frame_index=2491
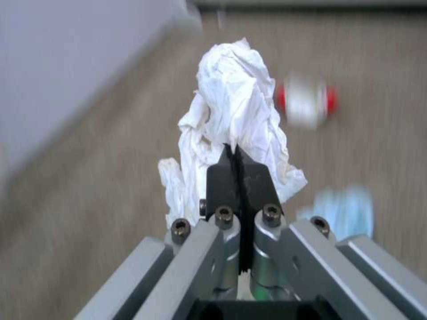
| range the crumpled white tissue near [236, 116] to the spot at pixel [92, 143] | 59.5 cm |
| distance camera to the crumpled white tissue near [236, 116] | 14.8 cm |
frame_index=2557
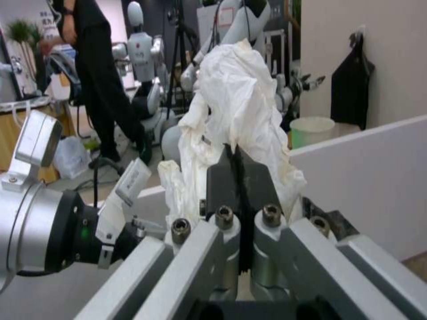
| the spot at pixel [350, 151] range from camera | 61.6 cm |
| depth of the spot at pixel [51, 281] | 47.4 cm |
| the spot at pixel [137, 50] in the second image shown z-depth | 236.3 cm |
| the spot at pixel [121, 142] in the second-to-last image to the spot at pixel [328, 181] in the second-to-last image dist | 52.2 cm |
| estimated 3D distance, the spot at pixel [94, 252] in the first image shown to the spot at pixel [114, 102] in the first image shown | 44.0 cm |
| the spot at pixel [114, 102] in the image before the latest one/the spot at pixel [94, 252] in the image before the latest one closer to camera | The spot at pixel [94, 252] in the image before the latest one |
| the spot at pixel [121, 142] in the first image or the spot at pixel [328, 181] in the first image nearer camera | The spot at pixel [328, 181] in the first image |
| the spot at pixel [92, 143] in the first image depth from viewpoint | 61.9 cm |
